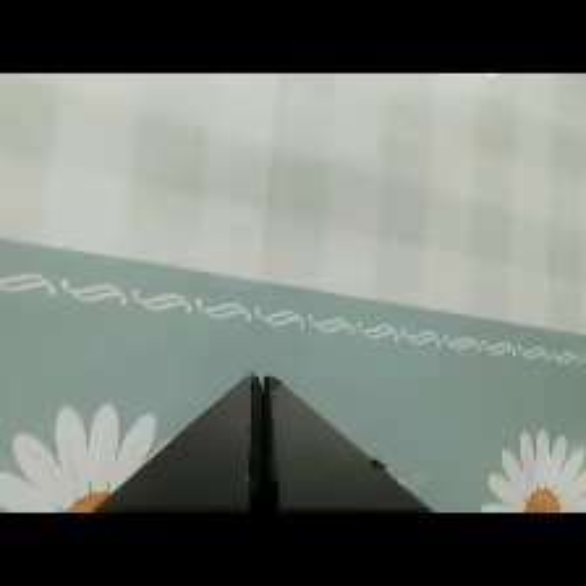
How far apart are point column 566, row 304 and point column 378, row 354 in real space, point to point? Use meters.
0.177 meters

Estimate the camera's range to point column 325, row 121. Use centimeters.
37.7 centimeters

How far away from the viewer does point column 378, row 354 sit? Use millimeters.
388 millimeters

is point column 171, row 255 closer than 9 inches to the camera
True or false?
False

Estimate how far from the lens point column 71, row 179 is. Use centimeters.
30.6 centimeters

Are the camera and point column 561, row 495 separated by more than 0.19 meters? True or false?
True

